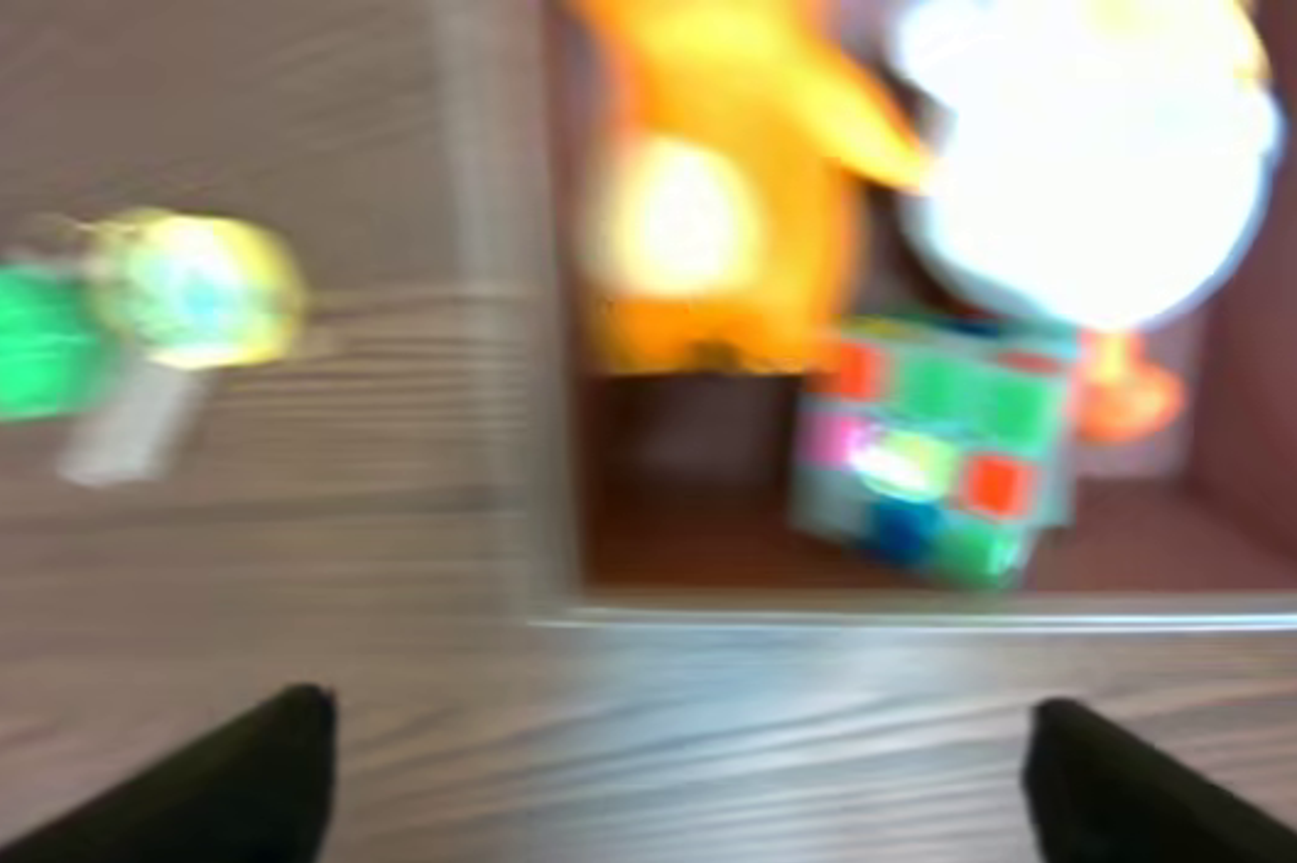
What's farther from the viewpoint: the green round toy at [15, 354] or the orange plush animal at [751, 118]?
the green round toy
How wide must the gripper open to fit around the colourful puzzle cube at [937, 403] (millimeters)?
around 64 millimeters
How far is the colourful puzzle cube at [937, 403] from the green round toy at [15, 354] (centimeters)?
around 29.1 centimeters
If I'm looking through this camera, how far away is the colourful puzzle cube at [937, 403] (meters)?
around 0.188 meters
